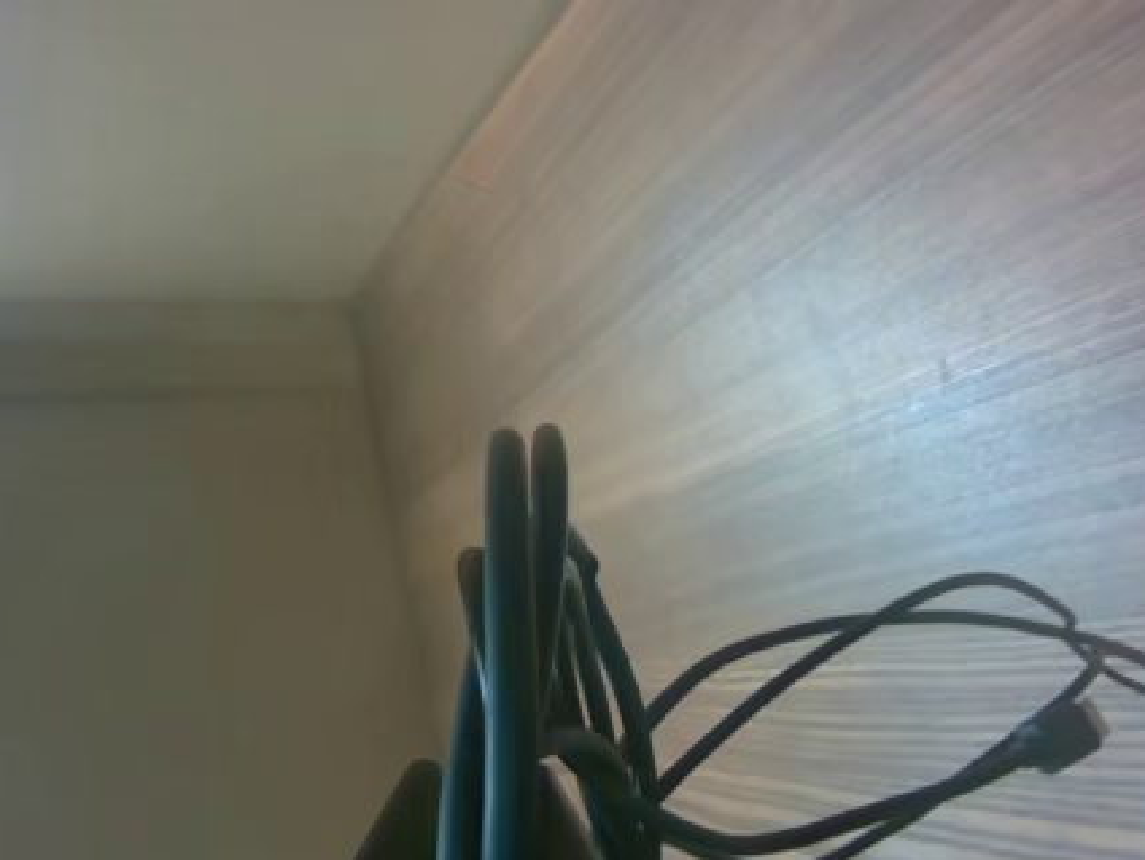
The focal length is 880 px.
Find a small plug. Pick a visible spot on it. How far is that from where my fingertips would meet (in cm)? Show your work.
Where the fingertips would meet: pixel (482, 804), depth ≈ 9.5 cm
Small plug: pixel (1065, 731), depth ≈ 41.4 cm
Forward = object depth - fingertip depth = 41.4 - 9.5 = 31.9 cm
Right of the fingertips ≈ 27.9 cm
Down from the fingertips ≈ 8.4 cm
Straight-line distance = √(forward² + right² + down²) = √(31.9² + 27.9² + 8.4²) = 43.2 cm
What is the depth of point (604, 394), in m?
0.698
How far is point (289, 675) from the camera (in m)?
0.989
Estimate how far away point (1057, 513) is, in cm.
40.7
